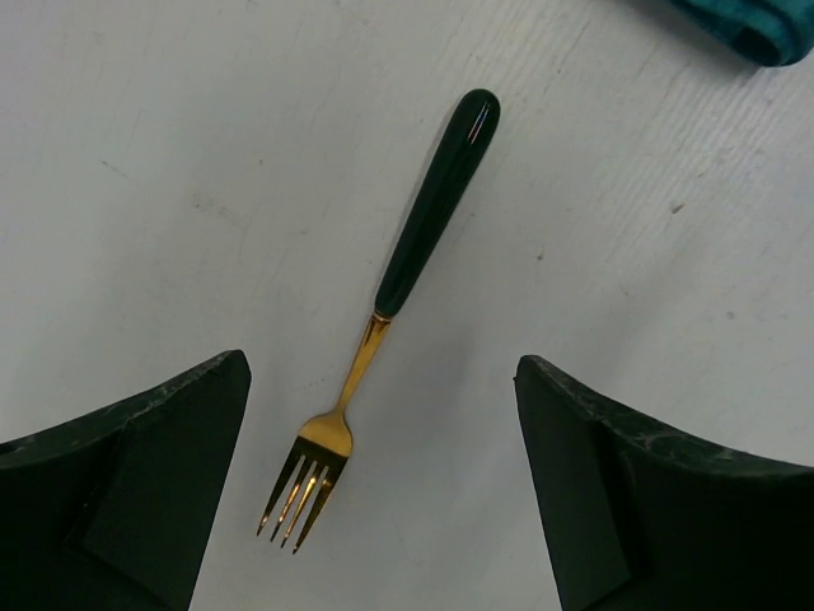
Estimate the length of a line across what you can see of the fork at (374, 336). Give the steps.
Actual span ≈ 18.8 cm
Endpoints: (293, 507), (491, 94)
Span in pixels = √((491 - 293)² + (507 - 94)²) = 458 px
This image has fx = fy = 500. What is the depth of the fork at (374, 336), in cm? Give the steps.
Depth = focal length × actual span / span in pixels = 500 × 18.8 / 458 = 20.5 cm
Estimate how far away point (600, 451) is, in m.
0.087
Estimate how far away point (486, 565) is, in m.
0.217
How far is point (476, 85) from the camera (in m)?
0.168
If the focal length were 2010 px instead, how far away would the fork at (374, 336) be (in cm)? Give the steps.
Depth = focal length × actual span / span in pixels = 2010 × 18.8 / 458 = 82.5 cm
